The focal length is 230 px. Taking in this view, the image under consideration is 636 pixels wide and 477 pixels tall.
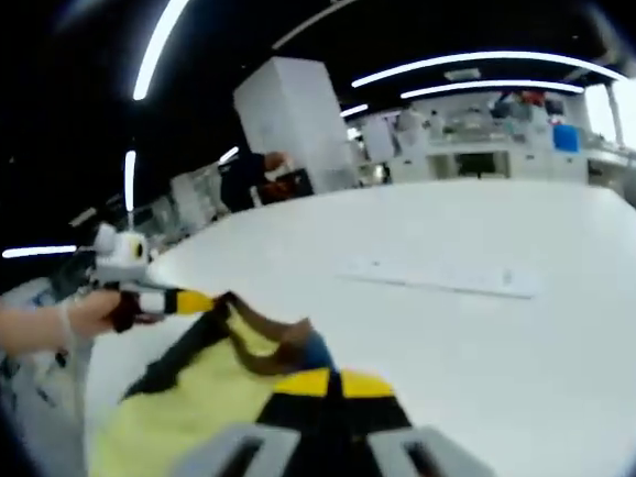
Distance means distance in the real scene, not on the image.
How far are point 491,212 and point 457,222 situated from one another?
0.093 meters

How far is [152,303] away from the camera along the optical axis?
22.0 centimetres

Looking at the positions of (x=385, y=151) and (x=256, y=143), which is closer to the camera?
(x=385, y=151)

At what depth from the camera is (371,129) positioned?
84.01 inches

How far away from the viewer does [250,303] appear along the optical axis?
1.199 feet

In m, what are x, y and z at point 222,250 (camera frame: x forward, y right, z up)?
(0.783, -0.343, -0.036)

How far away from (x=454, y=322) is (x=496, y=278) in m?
0.094

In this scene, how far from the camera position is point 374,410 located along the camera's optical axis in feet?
0.214

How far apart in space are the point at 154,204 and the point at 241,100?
3834 mm

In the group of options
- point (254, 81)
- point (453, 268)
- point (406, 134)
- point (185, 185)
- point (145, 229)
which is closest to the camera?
point (453, 268)

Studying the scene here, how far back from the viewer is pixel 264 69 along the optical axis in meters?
2.415

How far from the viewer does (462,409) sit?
108 mm

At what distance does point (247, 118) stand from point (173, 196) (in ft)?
11.750

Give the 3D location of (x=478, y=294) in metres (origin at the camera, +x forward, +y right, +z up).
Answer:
(0.211, 0.182, -0.059)

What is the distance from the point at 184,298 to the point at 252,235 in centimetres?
57.9

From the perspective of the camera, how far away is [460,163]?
8.117ft

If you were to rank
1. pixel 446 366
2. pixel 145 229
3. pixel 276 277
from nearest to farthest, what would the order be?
pixel 446 366 < pixel 276 277 < pixel 145 229

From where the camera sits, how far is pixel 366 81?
14.051 ft

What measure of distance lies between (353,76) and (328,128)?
2.478 m

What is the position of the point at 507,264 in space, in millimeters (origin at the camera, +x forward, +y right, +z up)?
(231, 253, -27)

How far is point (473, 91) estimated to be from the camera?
4.302 m

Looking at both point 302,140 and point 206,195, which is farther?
point 206,195

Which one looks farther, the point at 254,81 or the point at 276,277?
the point at 254,81
